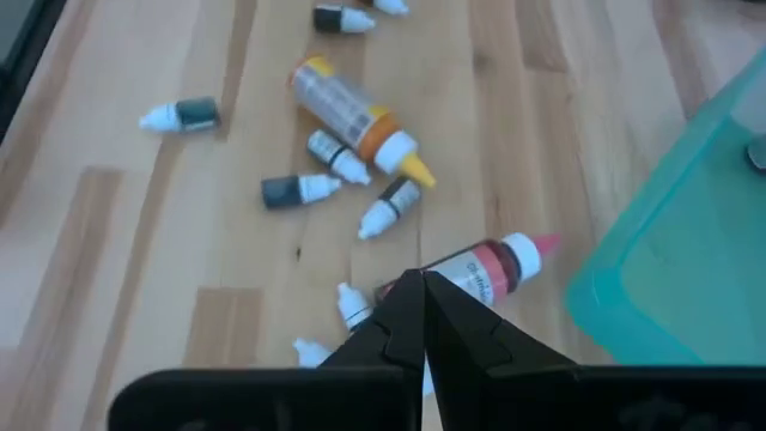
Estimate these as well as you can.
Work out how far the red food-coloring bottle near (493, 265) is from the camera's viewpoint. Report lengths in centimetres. Approximately 21.6 cm
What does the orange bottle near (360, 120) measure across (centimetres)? Approximately 3.3 cm
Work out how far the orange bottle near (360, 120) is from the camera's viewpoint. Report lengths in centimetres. Approximately 24.5 cm
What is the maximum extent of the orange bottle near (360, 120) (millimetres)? Approximately 118 mm
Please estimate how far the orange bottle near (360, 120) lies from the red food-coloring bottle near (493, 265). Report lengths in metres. Approximately 0.119 m
